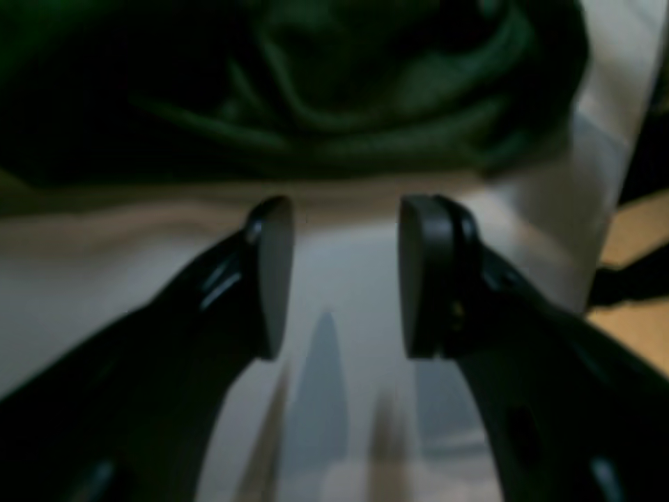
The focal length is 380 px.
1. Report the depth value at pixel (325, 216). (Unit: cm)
Roughly 15.4 cm.
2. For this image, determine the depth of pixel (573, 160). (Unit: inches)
Roughly 7.6 in.
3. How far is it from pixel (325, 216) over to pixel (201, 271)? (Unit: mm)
Roughly 80 mm.
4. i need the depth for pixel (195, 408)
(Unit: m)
Roughly 0.074 m.
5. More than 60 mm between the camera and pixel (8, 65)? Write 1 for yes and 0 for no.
1
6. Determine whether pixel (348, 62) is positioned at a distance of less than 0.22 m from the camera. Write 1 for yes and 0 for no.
1
